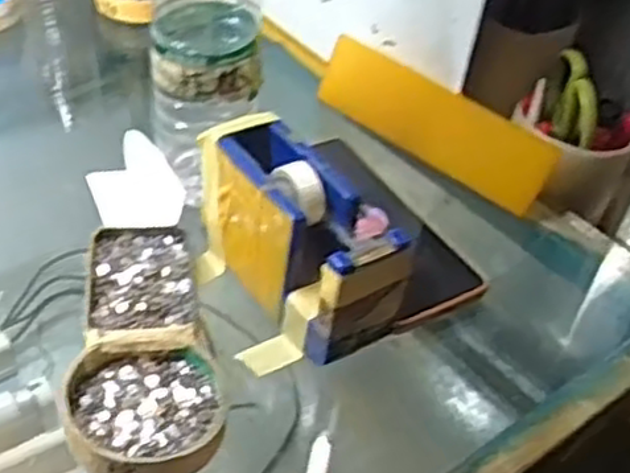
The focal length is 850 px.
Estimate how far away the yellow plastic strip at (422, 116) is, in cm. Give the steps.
Edge pixels: (325, 67), (544, 185)
Actual size: about 17.5 cm
Apparent size = sqrt((544 - 325)^2 + (185 - 67)^2) = 249 px
Distance = focal length * actual size / apparent size = 850 * 17.5 / 249 = 59.7 cm
